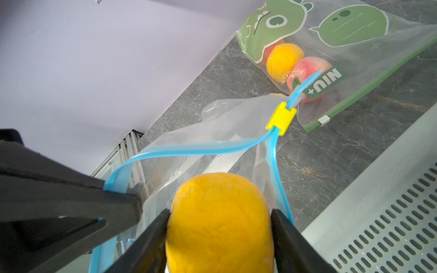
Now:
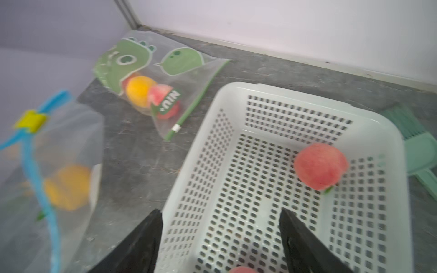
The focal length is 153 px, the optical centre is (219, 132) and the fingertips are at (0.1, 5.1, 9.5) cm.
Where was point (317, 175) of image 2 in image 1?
out of view
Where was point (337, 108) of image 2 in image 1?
out of view
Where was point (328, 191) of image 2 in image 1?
out of view
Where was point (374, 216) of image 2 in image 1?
out of view
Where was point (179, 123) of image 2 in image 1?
[329, 115]
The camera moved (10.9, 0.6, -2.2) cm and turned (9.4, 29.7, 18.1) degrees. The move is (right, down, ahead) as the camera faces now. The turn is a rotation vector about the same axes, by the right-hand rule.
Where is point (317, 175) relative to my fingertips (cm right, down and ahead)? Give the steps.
In image 1: out of view, so can't triangulate
Estimated depth ≈ 23.6 cm
Right of the camera ≈ 15.1 cm
Down from the camera ≈ 6.2 cm
From the fingertips = (right, down, depth) − fingertips = (15.1, 6.2, 23.6) − (0.1, 5.1, 9.5) = (15.0, 1.1, 14.1) cm
Between the fingers? no
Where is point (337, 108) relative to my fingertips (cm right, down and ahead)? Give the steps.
In image 1: out of view, so can't triangulate
Estimated depth ≈ 23.0 cm
Right of the camera ≈ 17.7 cm
Down from the camera ≈ -3.4 cm
From the fingertips = (right, down, depth) − fingertips = (17.7, -3.4, 23.0) − (0.1, 5.1, 9.5) = (17.6, -8.5, 13.5) cm
Between the fingers? no
